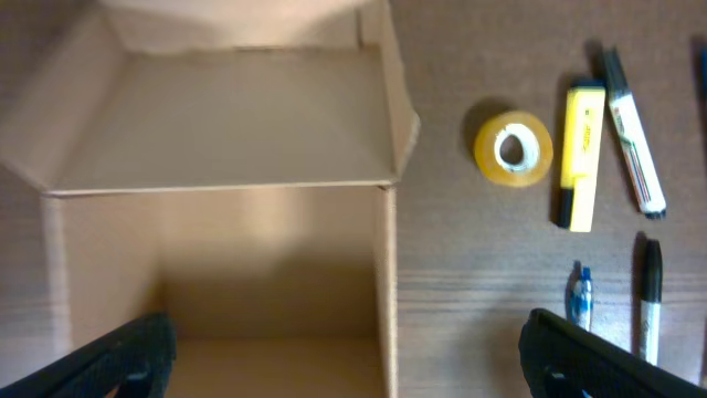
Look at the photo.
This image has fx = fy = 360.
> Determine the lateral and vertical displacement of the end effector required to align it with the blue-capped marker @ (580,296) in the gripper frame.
Right by 189 mm, down by 131 mm.
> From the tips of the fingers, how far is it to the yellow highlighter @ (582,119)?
About 267 mm.
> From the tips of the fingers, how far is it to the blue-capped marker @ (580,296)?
About 281 mm.
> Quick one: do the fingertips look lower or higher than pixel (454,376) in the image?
Higher.
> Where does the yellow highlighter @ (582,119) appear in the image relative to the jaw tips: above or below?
Above.
